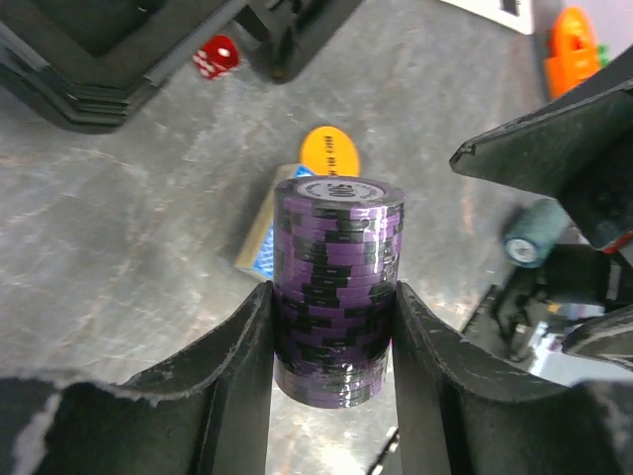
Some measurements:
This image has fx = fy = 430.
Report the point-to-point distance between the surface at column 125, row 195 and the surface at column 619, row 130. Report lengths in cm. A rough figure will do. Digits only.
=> 24
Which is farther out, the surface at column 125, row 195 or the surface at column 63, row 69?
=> surface at column 125, row 195
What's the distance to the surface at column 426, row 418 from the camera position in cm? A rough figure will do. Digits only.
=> 8
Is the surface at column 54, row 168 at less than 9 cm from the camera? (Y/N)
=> N
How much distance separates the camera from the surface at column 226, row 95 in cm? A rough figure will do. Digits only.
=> 25
